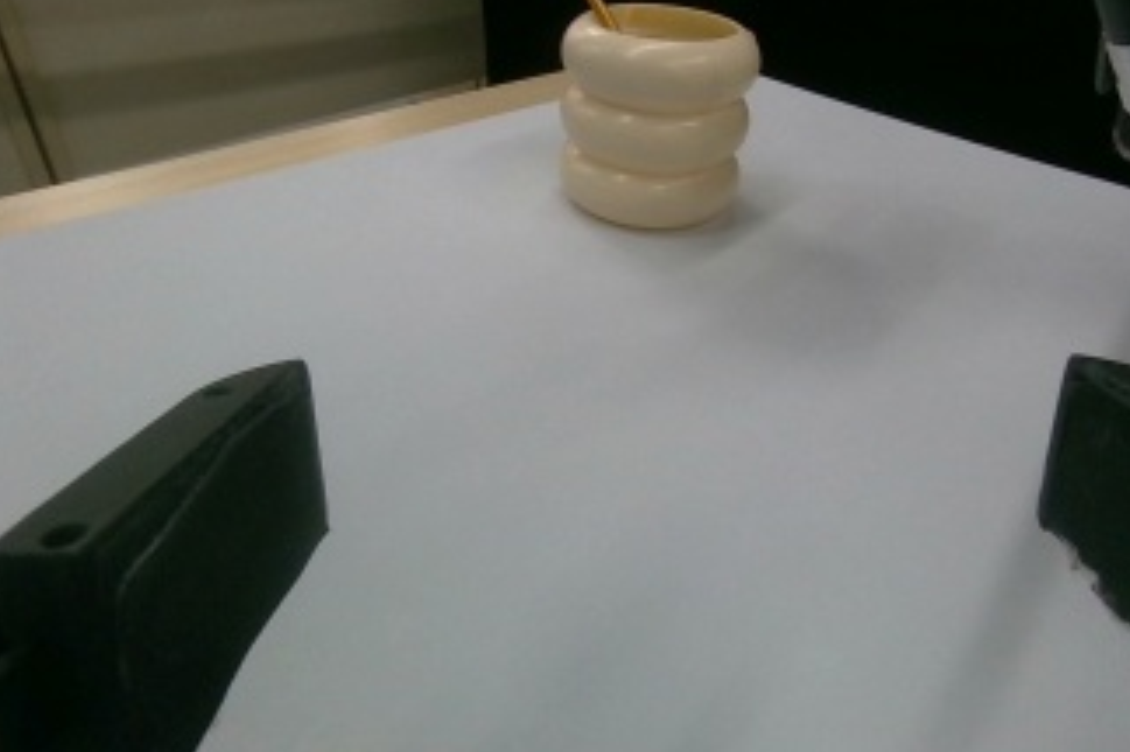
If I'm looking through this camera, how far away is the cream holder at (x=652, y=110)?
~37 cm
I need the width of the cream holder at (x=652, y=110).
~10 cm
